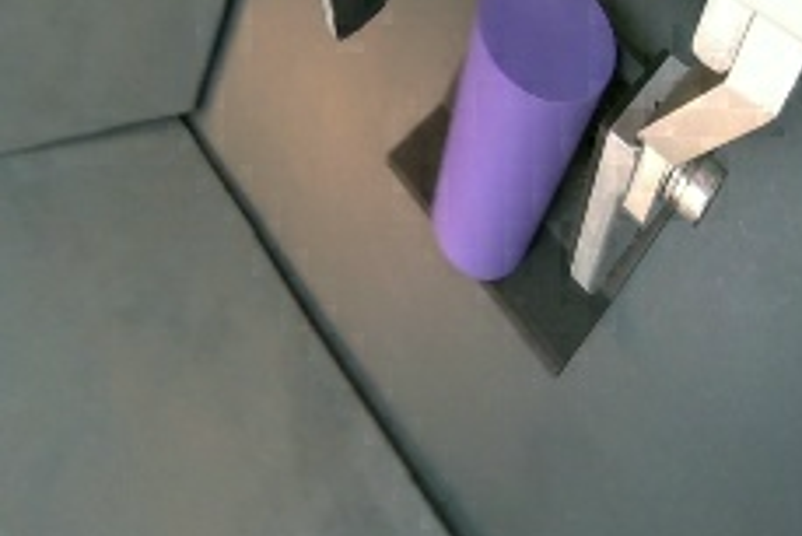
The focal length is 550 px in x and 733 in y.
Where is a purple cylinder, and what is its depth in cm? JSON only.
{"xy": [544, 50], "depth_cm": 18.4}
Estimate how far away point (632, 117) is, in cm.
10.9
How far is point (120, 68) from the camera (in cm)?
39.6
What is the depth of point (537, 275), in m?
0.267
